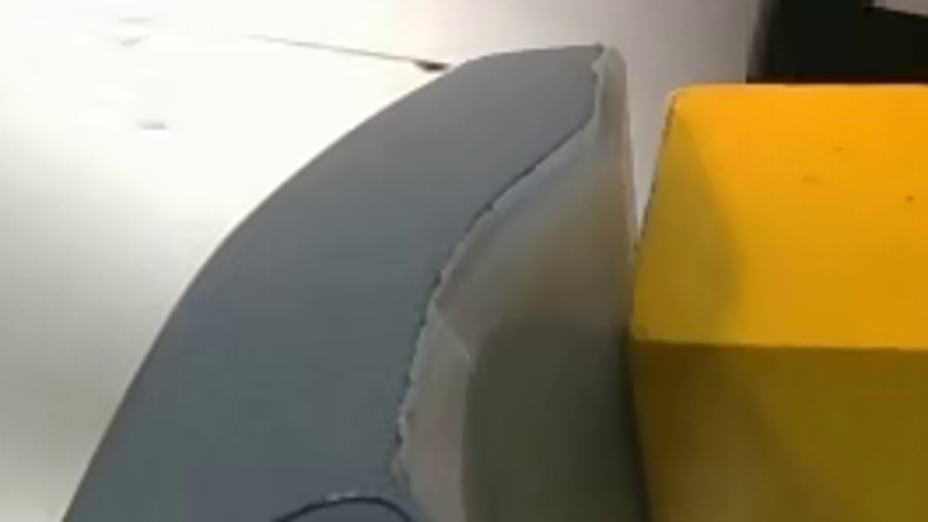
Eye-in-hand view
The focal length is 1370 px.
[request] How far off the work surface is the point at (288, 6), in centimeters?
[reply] 0.0 centimetres
